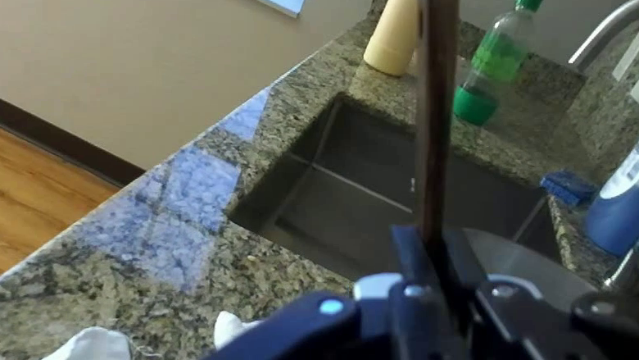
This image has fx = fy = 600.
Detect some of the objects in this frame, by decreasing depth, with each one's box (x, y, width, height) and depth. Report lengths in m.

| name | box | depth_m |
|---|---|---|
| metal sink | [231, 96, 327, 184] | 1.111 |
| blue sponge | [540, 170, 57, 37] | 1.038 |

